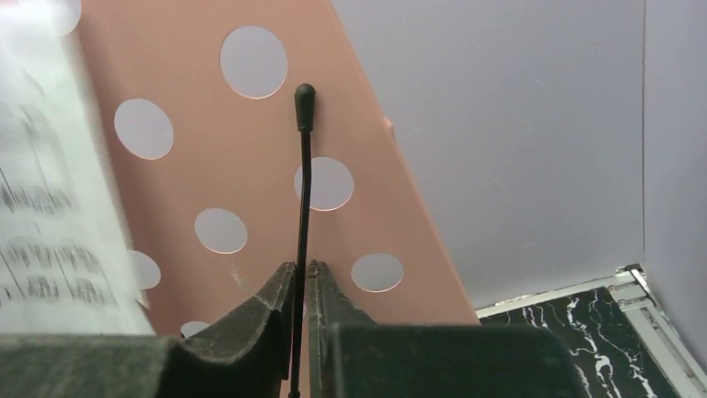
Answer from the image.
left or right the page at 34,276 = Left
